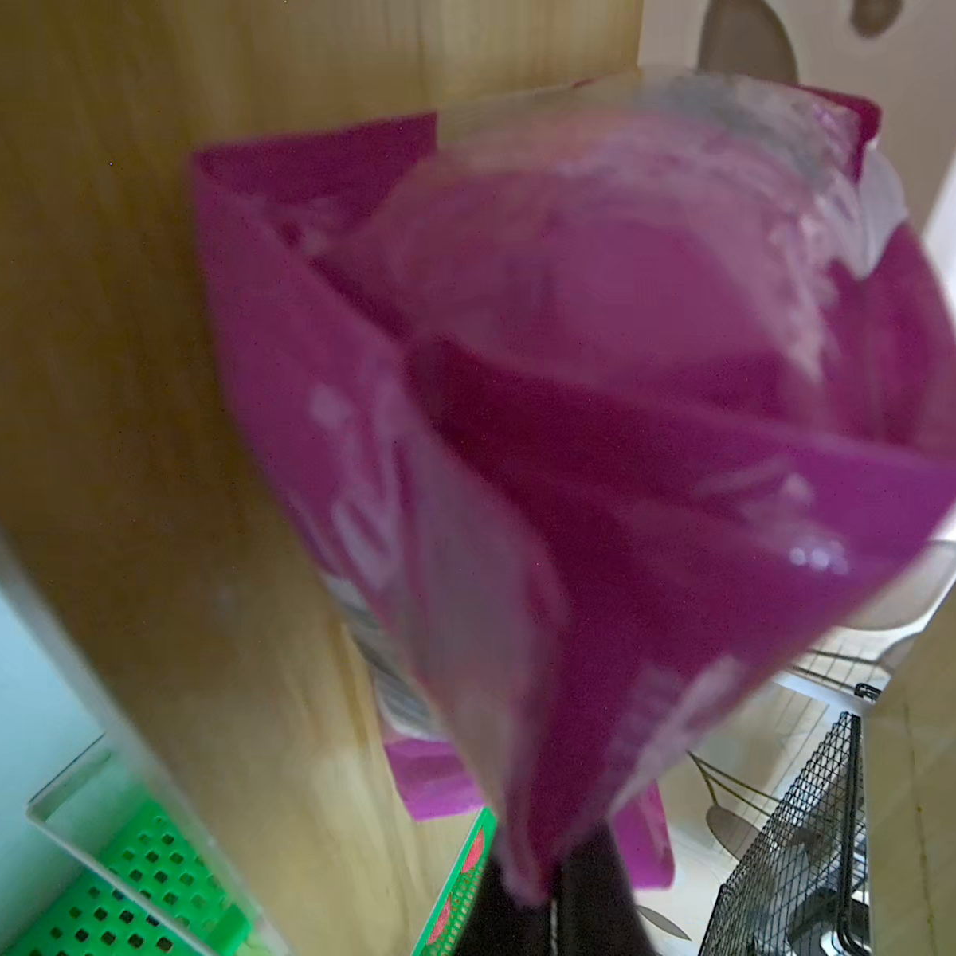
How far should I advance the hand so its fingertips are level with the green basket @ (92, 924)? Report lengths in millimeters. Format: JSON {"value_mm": 63}
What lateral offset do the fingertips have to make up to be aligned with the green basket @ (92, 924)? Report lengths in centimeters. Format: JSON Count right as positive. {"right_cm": -19.4}
